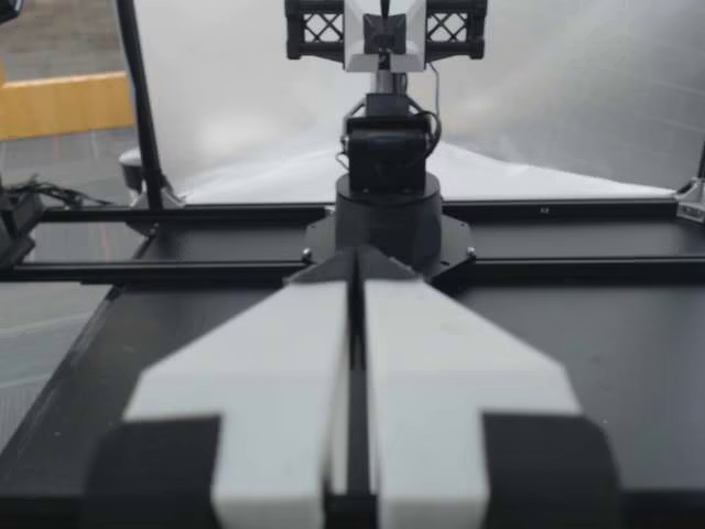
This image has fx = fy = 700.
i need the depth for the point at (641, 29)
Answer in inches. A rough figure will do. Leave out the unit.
45
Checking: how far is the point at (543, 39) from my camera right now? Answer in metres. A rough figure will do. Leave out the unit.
1.22
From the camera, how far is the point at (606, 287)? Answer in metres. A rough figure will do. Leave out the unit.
0.83
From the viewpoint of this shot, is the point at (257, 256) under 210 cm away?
Yes
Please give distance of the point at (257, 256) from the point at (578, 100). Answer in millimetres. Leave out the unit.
663
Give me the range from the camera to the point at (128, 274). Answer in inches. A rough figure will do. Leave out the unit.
35
